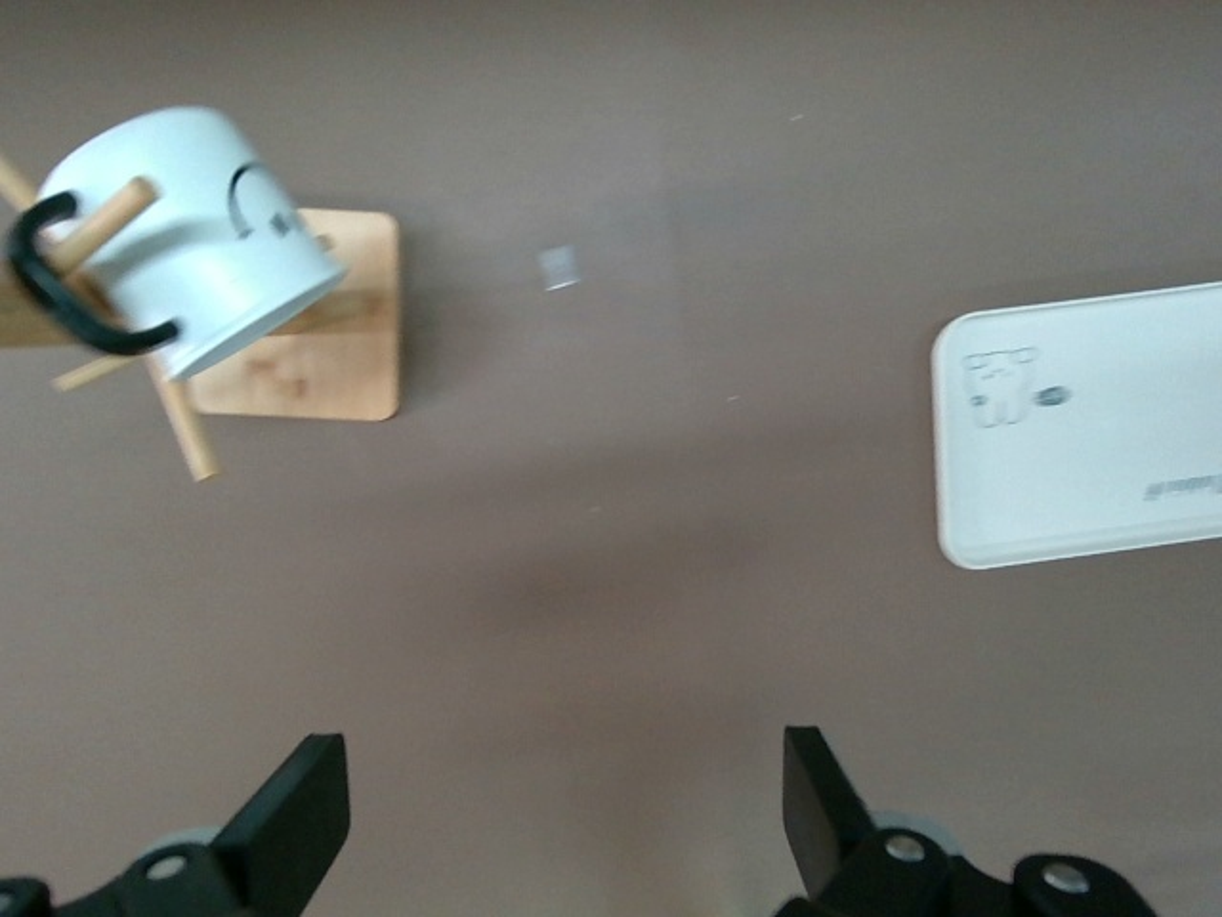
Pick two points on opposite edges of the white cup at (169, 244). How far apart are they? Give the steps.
Real size ≈ 8.5 cm
Edge pixels: (105, 293), (269, 170)
Size in the image = √((269 − 105)² + (293 − 170)²) = 205 px
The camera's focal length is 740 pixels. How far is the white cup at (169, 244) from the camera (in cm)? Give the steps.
Distance = focal length × real size / size in the image = 740 × 8.5 / 205 = 30.7 cm
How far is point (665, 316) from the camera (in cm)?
59.2
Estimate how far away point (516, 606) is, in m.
0.63
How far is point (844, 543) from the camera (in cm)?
63.4
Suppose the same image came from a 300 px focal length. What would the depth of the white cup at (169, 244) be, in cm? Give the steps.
Distance = focal length × real size / size in the image = 300 × 8.5 / 205 = 12.4 cm
